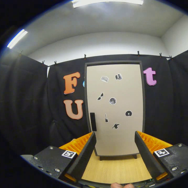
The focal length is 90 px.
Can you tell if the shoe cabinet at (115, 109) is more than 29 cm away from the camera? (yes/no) yes
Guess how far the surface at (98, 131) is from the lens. Around 52.1 cm.
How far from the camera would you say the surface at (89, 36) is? Maybe 135.5 cm.
